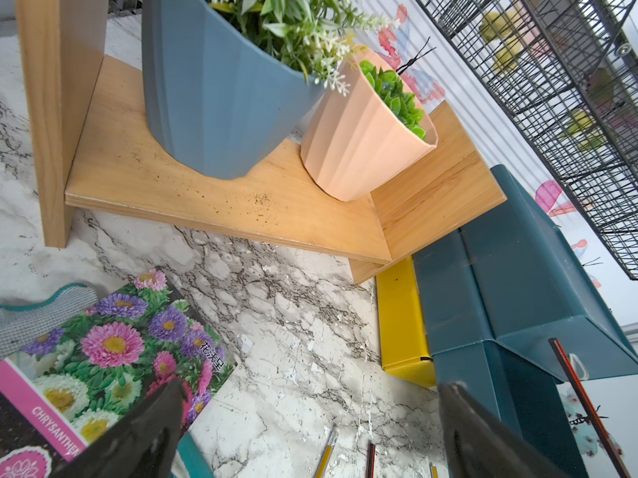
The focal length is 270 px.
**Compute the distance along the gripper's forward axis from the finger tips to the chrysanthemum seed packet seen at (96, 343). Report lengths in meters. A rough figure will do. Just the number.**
0.07

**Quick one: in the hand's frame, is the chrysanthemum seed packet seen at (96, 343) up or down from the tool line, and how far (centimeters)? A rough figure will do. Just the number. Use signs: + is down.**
5

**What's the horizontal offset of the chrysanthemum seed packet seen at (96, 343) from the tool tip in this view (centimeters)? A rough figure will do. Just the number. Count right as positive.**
-15

